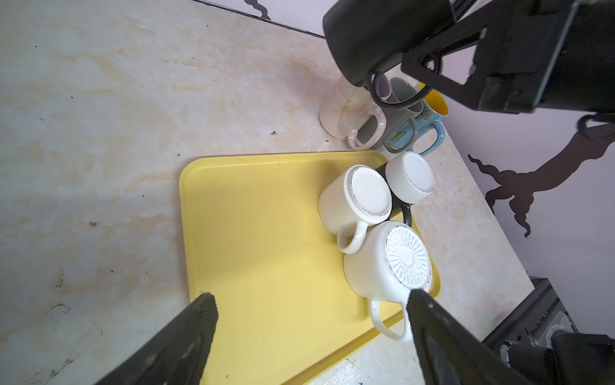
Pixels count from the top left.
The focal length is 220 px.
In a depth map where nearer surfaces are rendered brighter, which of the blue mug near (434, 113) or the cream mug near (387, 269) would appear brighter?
the cream mug

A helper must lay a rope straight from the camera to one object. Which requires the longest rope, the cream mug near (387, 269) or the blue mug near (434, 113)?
the blue mug

